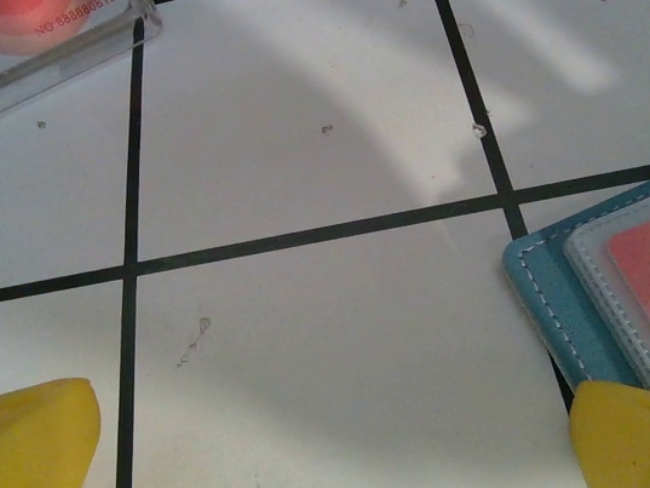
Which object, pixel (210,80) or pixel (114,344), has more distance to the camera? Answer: Pixel (210,80)
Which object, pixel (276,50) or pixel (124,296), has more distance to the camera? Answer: Pixel (276,50)
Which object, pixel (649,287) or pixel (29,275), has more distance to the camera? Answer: Pixel (29,275)
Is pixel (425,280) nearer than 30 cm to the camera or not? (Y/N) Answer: Y
